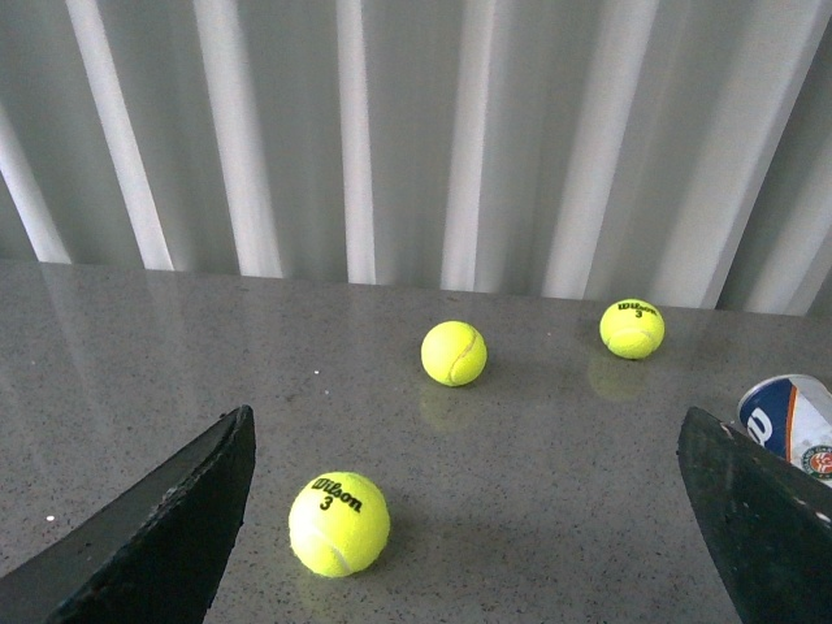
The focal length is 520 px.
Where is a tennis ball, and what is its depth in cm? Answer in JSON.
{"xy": [338, 523], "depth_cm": 32.9}
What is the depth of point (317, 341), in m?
0.599
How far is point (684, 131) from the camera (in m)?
0.606
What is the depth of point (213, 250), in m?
0.746
